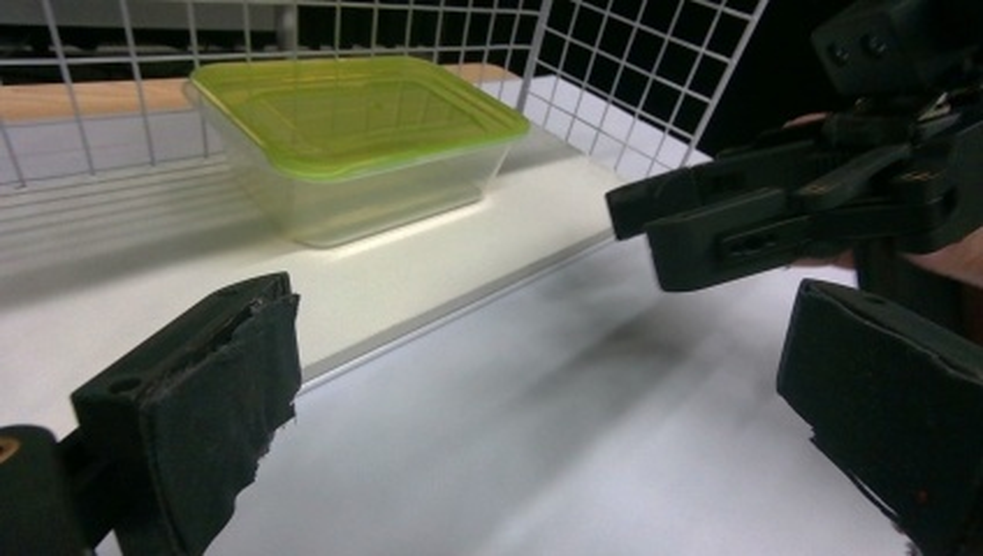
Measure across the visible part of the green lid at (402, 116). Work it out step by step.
True span ≈ 14.5 cm
Edges: (234, 123), (514, 112)
Span in the image = √((514 - 234)² + (123 - 112)²) = 280 px
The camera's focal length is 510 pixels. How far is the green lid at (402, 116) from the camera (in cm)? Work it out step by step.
Depth = focal length × true span / span in the image = 510 × 14.5 / 280 = 26.4 cm
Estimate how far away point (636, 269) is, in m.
0.32
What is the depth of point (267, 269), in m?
0.22
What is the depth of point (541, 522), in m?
0.18
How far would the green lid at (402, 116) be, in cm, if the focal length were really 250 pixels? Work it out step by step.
Depth = focal length × true span / span in the image = 250 × 14.5 / 280 = 12.9 cm
